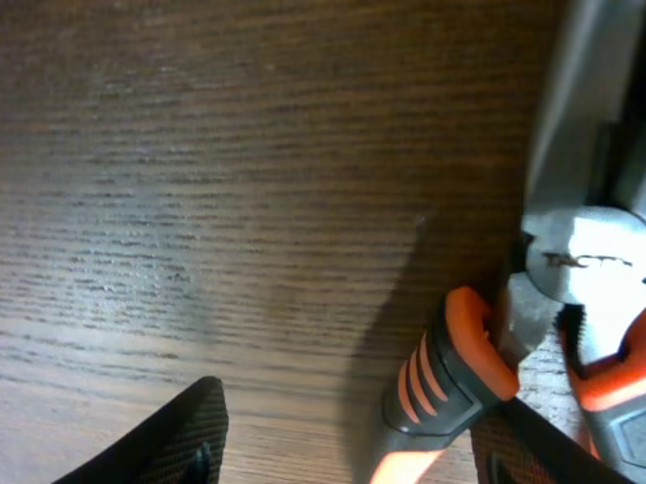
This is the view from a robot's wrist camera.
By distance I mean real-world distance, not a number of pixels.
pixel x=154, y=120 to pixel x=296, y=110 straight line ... 3 cm.
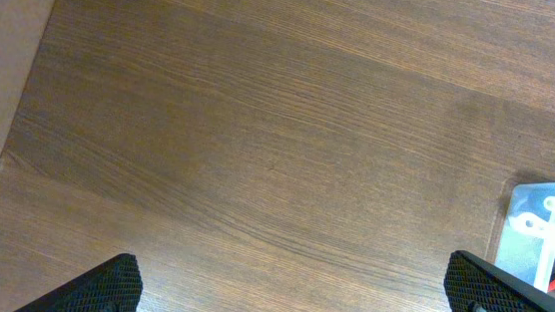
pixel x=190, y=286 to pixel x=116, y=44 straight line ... 34 cm.
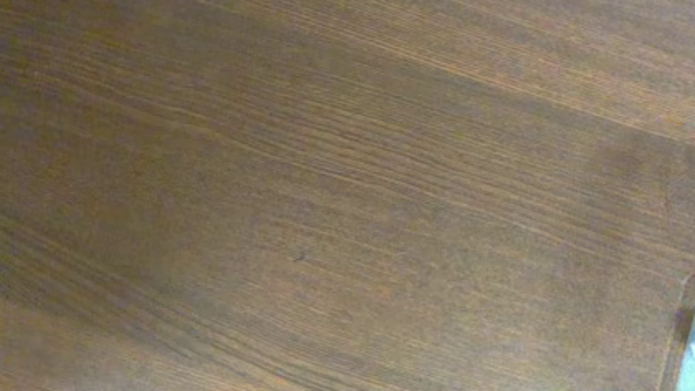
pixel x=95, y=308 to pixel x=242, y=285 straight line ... 12 cm.
